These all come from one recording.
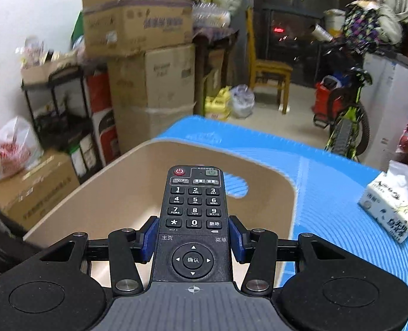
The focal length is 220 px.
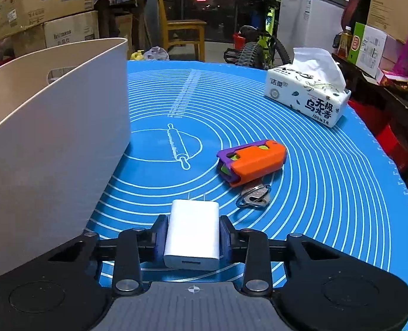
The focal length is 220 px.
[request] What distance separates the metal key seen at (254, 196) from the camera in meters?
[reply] Around 0.19 metres
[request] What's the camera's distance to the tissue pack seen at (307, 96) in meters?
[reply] Around 0.31 metres
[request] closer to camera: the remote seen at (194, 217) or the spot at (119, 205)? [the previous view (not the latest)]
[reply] The remote seen at (194, 217)
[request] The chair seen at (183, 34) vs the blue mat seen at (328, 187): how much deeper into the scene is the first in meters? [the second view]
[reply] Around 1.79 metres
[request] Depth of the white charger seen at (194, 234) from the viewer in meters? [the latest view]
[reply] Around 0.13 metres
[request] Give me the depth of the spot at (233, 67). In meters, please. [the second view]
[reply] Around 0.49 metres
